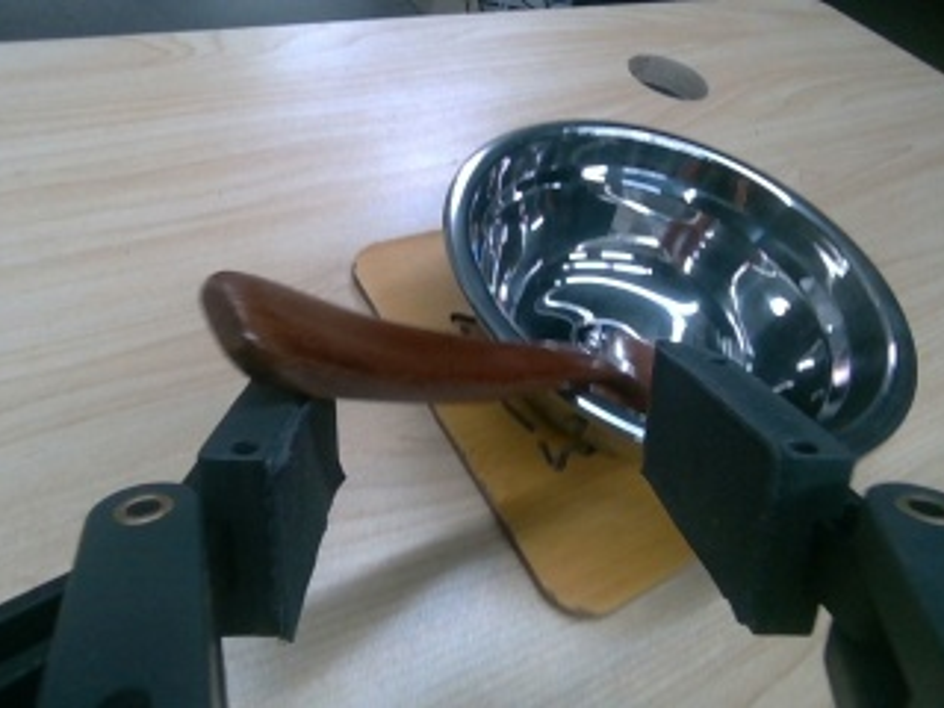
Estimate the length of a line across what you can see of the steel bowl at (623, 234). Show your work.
Real size ~ 13.5 cm
Opposite edges: (448, 193), (912, 340)
Size in pixels = sqrt((912 - 448)**2 + (340 - 193)**2) = 487 px
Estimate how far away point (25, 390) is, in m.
0.173
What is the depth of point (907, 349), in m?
0.172
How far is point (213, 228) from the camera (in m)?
0.224
